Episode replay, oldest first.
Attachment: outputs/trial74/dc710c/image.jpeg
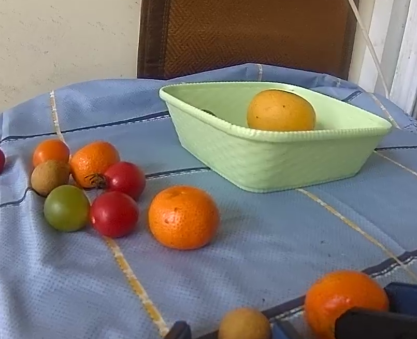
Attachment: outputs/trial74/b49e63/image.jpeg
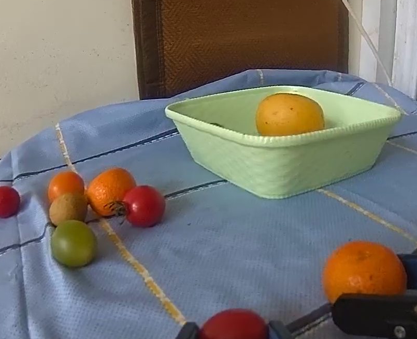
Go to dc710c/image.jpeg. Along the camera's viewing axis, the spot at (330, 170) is 31 cm out.
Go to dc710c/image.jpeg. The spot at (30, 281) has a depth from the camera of 18 cm.
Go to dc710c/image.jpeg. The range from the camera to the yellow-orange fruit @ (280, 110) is 33 cm.
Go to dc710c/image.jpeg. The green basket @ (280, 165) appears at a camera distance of 27 cm.
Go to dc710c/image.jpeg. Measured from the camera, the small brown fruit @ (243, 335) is 14 cm away.
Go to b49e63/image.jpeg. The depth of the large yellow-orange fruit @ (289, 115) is 33 cm.
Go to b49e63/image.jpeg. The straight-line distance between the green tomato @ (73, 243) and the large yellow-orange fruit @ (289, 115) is 21 cm.
